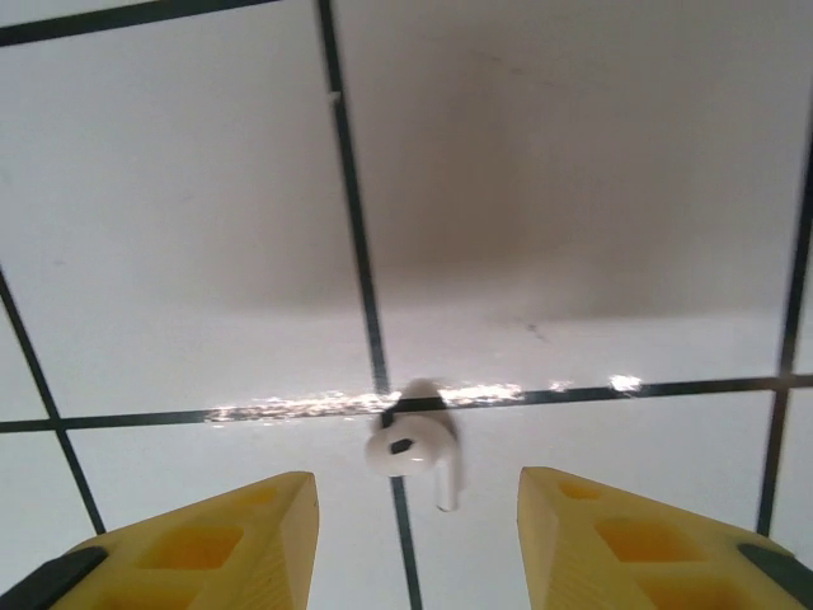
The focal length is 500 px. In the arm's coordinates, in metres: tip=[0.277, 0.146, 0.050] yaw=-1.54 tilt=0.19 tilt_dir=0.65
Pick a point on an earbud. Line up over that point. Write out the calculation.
Earbud: at (416, 445)
Spot straight below the gripper: (432, 392)
Gap right in the image ≈ -0.004 m
Gap up in the image ≈ -0.011 m
Image right, in the arm's axes = (cos(yaw), sin(yaw)) = (cos(-1.54), sin(-1.54)) = (0.031, -1.000)
Image up, in the arm's axes = (-sin(yaw), cos(yaw)) = (1.000, 0.031)
Move = gap right × image right + gap up × image up = -0.004 × (0.031, -1.000) + (-0.011) × (1.000, 0.031) = (-0.011, 0.004) m
Goal = tip + move = (0.277, 0.146) + (-0.011, 0.004) = (0.266, 0.150) m
Length of the move = √((-0.011)² + 0.004²) = 0.012 m
Lined up before the move (within 0.02 m)? 0.012 < 0.02, so yes
